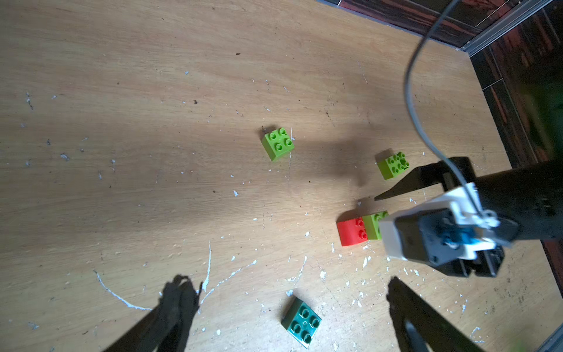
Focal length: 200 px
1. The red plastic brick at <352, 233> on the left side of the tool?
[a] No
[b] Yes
a
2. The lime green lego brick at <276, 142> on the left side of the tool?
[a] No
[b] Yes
b
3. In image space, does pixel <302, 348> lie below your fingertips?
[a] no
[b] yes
b
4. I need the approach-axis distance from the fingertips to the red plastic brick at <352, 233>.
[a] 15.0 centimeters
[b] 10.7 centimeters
a
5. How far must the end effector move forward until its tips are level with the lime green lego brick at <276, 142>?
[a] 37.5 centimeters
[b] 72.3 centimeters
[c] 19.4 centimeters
c
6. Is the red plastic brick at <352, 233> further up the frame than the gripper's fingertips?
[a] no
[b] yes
b
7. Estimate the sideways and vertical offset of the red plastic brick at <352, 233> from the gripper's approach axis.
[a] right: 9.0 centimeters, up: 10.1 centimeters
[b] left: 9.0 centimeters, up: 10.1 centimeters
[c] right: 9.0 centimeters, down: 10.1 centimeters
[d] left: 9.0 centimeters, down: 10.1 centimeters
c
